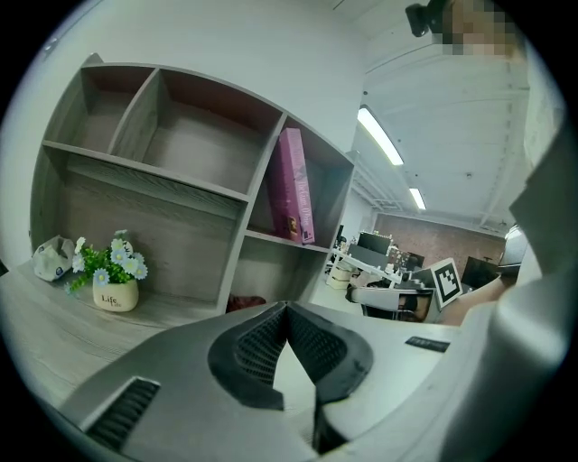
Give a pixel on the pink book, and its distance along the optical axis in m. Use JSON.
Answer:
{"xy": [296, 186], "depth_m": 0.256}

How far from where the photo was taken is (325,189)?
467mm

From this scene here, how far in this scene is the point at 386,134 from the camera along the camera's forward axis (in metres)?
1.310

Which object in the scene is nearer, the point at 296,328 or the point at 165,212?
the point at 296,328

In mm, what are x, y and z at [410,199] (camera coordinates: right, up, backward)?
(3737, 943, -3369)

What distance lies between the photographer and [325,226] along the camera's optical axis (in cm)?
42.8

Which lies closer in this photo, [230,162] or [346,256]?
[230,162]

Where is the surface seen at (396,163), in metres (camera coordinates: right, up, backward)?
(1.738, 1.083, -1.751)

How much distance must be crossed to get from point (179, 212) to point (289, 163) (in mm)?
307

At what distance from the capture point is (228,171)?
0.338 m

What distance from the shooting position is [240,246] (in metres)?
0.267

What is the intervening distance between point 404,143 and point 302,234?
2.759 metres

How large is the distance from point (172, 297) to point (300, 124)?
1.939ft

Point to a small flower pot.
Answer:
[114, 281]

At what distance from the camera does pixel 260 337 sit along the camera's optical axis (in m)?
0.064

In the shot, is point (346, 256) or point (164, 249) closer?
point (164, 249)

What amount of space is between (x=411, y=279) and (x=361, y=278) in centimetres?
309.6

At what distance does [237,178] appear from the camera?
1.156ft

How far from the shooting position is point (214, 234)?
1.168 feet
